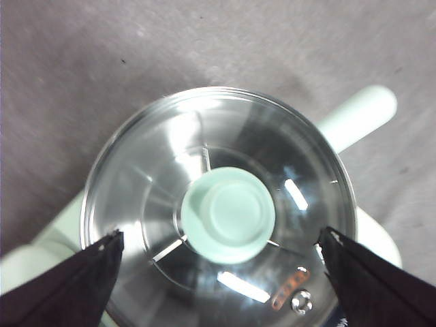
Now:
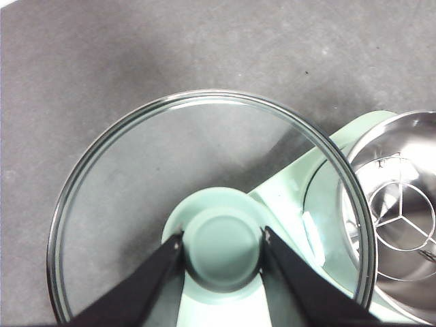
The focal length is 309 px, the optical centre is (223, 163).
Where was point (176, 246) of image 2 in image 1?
on the gripper
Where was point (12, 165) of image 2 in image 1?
out of view
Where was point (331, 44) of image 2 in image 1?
[147, 22]
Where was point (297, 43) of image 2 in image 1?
[106, 28]
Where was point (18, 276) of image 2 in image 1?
out of view
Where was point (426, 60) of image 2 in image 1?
[257, 22]
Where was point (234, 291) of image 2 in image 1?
moved
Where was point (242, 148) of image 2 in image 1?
[58, 167]
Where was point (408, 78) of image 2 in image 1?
[240, 46]
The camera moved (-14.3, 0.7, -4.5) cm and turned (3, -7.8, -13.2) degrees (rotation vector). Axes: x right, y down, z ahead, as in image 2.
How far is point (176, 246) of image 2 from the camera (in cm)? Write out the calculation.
In image 1: it moves with the camera, so can't triangulate
Depth ≈ 10.4 cm
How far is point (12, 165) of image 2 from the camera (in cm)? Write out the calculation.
In image 1: out of view, so can't triangulate
Depth ≈ 35.7 cm
